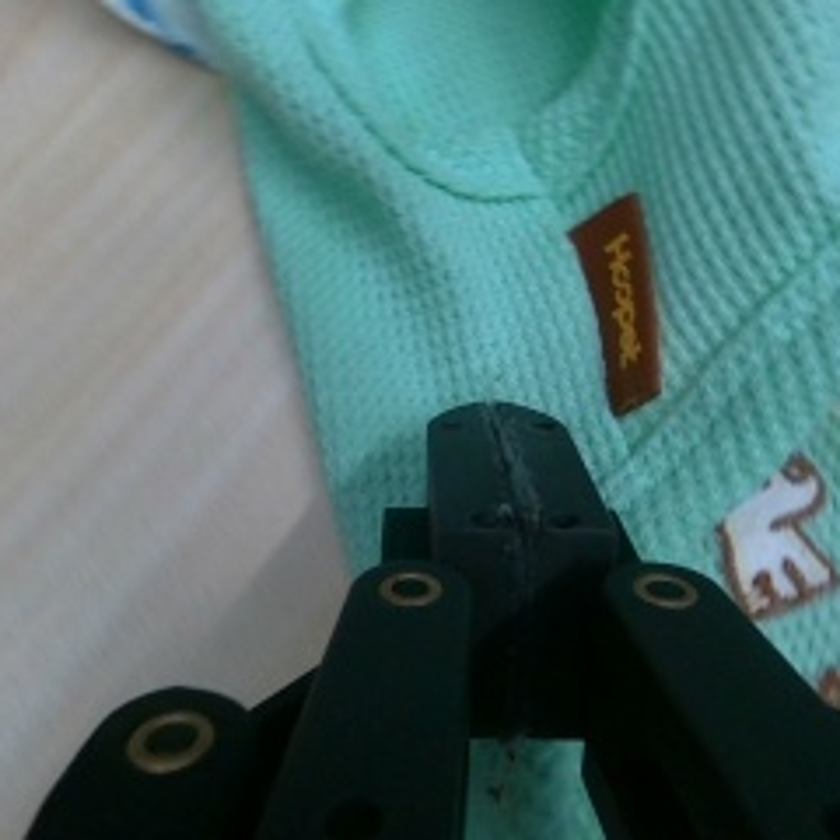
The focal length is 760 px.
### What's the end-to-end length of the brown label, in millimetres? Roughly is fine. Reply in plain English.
28 mm, roughly.

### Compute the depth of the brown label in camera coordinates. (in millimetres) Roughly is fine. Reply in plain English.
It's about 106 mm away.

